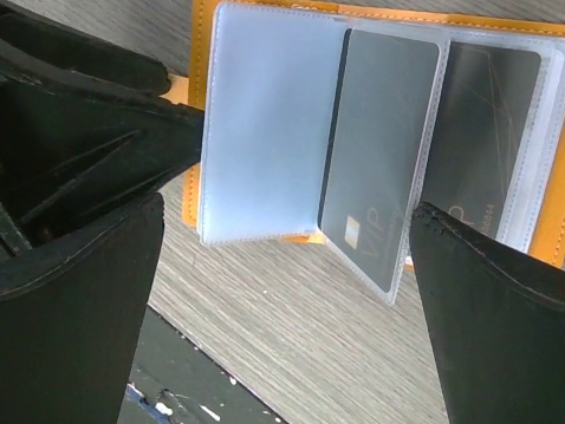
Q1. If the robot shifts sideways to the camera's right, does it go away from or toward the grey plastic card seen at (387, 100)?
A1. toward

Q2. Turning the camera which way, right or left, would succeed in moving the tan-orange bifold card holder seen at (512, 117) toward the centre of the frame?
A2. right

